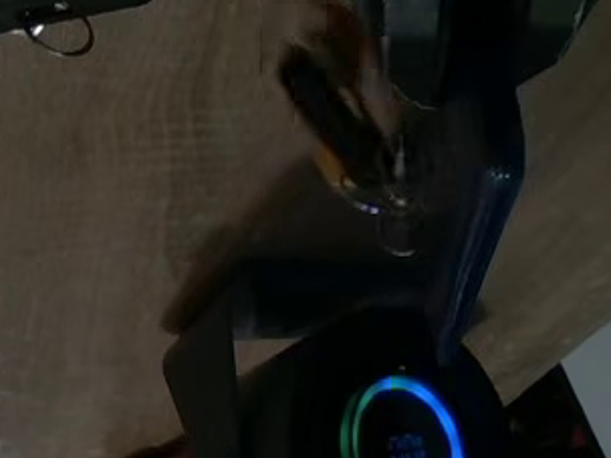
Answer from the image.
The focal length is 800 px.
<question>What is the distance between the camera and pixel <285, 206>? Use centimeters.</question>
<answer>Its depth is about 38.0 cm.</answer>
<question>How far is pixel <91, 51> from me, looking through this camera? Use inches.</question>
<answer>About 10.2 in.</answer>
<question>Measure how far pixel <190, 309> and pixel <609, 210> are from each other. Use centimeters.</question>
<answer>It comes to 26.5 cm.</answer>
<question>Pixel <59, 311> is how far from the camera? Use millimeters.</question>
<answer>The camera is 404 mm from pixel <59, 311>.</answer>
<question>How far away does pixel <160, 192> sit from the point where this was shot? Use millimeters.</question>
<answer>It's about 342 mm away.</answer>
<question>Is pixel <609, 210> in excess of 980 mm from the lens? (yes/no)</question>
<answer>No.</answer>
